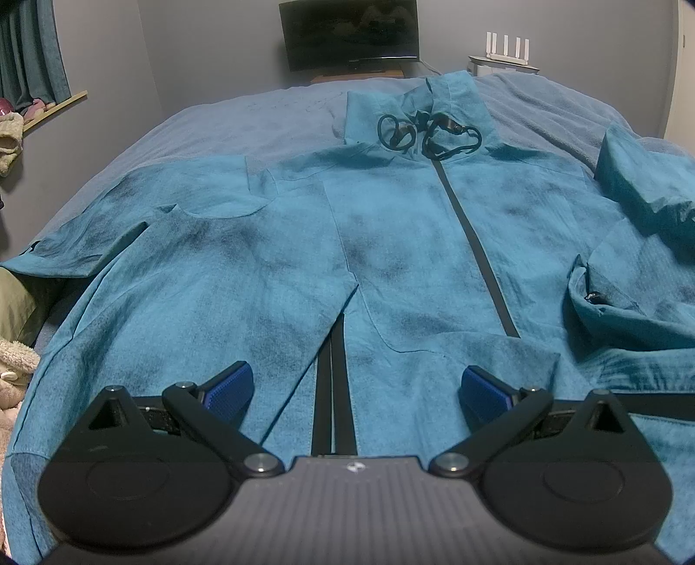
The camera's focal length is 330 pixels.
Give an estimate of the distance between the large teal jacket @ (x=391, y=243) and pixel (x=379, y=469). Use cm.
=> Approximately 32.8 cm.
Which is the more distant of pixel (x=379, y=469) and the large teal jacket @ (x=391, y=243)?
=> The large teal jacket @ (x=391, y=243).
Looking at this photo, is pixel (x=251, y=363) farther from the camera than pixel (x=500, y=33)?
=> No.
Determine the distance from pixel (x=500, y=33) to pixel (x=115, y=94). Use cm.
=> Approximately 248.2 cm.
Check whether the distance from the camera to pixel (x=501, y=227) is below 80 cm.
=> Yes.
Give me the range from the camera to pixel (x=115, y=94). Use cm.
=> Approximately 140.4 cm.
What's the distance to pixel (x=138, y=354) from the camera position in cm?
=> Approximately 13.7 cm.
